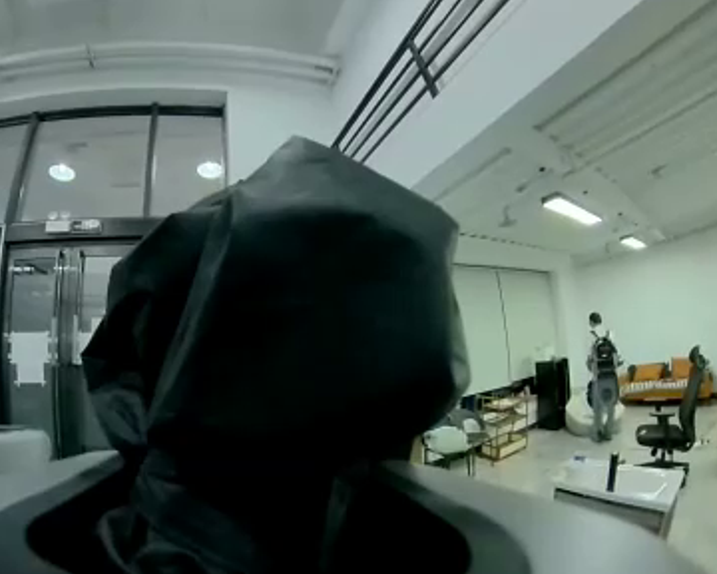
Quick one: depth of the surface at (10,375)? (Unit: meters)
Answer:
1.624 meters
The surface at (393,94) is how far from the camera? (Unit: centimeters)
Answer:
271.3 centimeters
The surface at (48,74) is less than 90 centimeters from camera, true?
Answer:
No
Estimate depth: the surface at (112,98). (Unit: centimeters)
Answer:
264.1 centimeters
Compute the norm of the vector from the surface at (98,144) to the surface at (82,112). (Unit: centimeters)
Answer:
64.8 centimeters
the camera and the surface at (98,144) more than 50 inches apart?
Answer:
Yes
